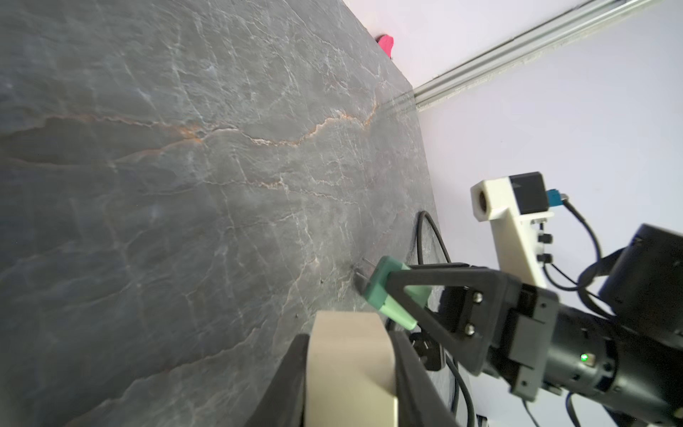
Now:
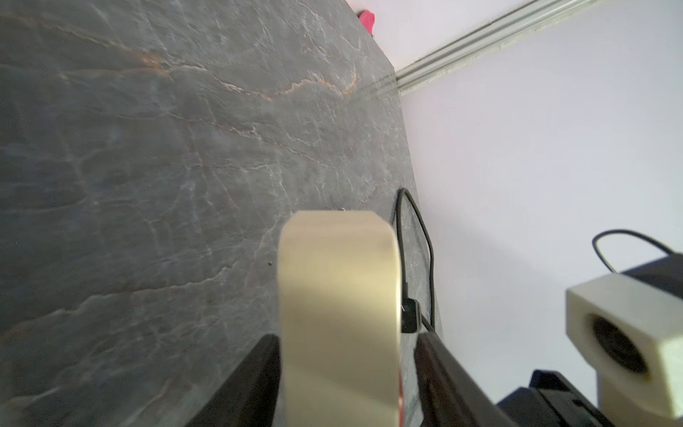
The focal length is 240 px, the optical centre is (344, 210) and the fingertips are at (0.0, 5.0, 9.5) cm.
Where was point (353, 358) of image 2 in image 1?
out of view
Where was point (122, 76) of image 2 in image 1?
[162, 153]
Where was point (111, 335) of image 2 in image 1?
[152, 417]
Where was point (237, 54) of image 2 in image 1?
[265, 107]
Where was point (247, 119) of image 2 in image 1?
[275, 170]
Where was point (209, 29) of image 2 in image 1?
[240, 88]
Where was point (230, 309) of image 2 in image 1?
[260, 371]
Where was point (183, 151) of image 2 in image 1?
[217, 217]
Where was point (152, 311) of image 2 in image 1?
[188, 387]
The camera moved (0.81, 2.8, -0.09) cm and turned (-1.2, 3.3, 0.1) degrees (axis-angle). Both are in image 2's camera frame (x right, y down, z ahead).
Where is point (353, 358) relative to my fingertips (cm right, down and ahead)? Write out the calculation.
Match in image 1: out of view, so can't triangulate
Depth ≈ 6.1 cm
Right of the camera ≈ 0.2 cm
Down from the camera ≈ 3.5 cm
From the fingertips = (right, down, depth) − fingertips = (0.2, 3.5, 6.1) − (0.0, 5.0, 9.5) = (0.2, -1.5, -3.4) cm
Is that point where the fingertips would close? no
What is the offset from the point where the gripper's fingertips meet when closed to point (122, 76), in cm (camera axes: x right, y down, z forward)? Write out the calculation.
Match in image 1: (162, 153)
Lens distortion: small
With the camera's turn undone = (162, 153) rotated by (1.2, -3.3, -0.1) degrees = (138, 145)
Parallax in y = 145 − 76 = 69 px
Pixels from centre = 145 − 210 = -65 px
Depth = (focal length × move down − pixels from centre × move ahead) ÷ parallax = (240 × 2.8 − (-65) × (-0.09)) ÷ 69 = (672 − 5.85) ÷ 69 = 666.15 ÷ 69 = 9.7 cm
Right of the camera ≈ -9.0 cm
Down from the camera ≈ -5.1 cm
From the fingertips = (right, down, depth) − fingertips = (-9.0, -5.1, 9.7) − (0.0, 5.0, 9.5) = (-9.0, -10.1, 0.2) cm
Is that point where the fingertips would close? no
